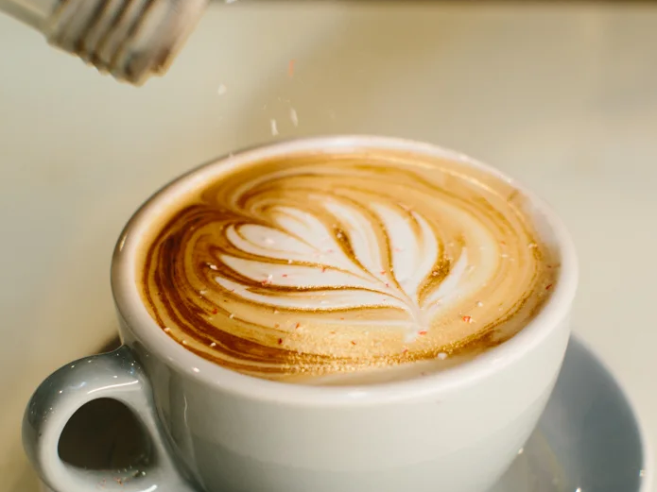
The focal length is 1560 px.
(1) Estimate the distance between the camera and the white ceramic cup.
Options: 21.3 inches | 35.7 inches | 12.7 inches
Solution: 12.7 inches
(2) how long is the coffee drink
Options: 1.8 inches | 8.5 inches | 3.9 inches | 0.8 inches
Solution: 3.9 inches
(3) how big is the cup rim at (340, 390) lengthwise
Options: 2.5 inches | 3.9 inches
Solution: 3.9 inches
